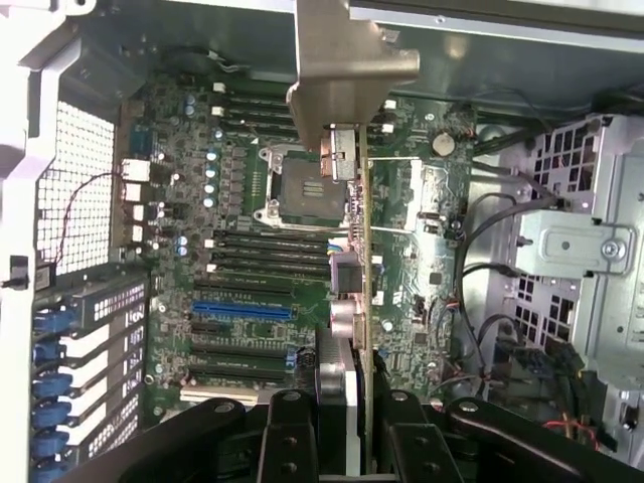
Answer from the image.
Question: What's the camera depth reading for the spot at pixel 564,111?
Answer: 35.0 centimetres.

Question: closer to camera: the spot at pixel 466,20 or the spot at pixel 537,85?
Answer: The spot at pixel 466,20.

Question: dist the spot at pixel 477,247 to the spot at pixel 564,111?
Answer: 14.2 centimetres.

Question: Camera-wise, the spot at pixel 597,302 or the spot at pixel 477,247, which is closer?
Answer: The spot at pixel 597,302.

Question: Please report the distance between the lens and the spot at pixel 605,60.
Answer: 23.4 centimetres.

